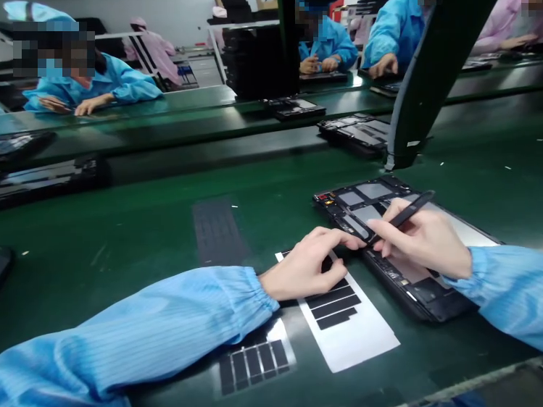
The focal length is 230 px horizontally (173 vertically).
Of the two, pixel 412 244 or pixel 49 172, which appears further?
pixel 49 172

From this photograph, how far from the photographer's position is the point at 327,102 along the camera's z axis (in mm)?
1047

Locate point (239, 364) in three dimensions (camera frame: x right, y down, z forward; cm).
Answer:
(-2.9, 19.9, 20.8)

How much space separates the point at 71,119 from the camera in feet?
3.230

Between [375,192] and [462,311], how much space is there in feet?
0.714

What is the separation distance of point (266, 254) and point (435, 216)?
0.204 m

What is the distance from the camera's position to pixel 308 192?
0.397m

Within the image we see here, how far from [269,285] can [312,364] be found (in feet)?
0.322

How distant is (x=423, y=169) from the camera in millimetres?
405

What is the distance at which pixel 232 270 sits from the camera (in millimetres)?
244

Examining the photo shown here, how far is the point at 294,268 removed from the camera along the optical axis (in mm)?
227

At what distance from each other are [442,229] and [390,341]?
0.150 metres

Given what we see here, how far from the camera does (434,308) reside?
0.646ft

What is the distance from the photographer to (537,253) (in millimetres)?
176

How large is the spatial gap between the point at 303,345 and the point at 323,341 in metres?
0.020

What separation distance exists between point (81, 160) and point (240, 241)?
516 mm

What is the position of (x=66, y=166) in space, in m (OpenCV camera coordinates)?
(-0.457, -0.109, 0.554)

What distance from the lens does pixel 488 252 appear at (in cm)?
19.0

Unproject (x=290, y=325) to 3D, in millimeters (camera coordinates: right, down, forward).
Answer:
(21, 167, 228)
